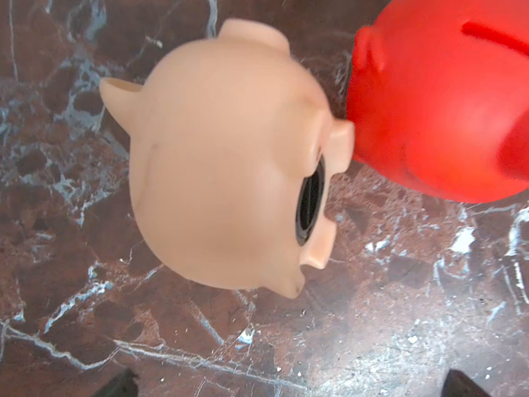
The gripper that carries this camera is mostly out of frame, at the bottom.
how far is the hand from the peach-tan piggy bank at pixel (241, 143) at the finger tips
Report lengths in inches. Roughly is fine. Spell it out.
Three inches.
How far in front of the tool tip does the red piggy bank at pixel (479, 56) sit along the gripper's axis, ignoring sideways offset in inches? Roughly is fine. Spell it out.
Three inches.
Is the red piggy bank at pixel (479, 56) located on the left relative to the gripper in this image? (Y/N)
N.
